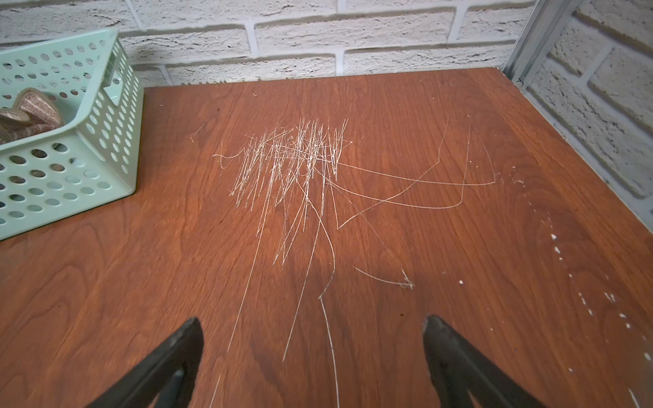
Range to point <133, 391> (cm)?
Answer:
It's about 6.1 cm away.
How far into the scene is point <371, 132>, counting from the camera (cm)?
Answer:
It's roughly 27.9 cm from the lens.
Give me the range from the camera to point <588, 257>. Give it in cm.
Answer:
It's about 17.2 cm away.
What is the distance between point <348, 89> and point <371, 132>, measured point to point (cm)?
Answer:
I get 9.9 cm.
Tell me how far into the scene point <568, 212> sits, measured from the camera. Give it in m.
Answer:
Point <568, 212> sits about 0.196 m away.
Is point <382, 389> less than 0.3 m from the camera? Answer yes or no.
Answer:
Yes.
